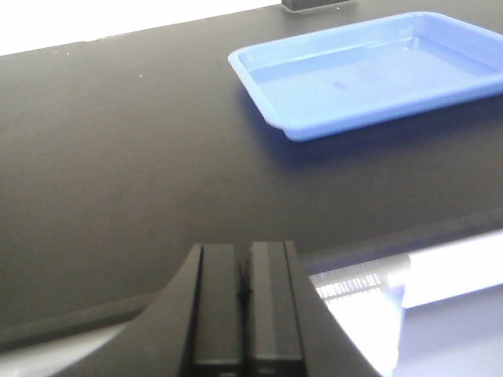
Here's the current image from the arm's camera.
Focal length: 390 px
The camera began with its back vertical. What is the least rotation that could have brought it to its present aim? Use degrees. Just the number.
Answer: 39
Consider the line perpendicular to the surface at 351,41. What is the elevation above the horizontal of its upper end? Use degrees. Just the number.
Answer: 19
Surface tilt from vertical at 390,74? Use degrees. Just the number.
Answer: 89
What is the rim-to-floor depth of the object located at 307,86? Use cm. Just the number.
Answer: 3.3
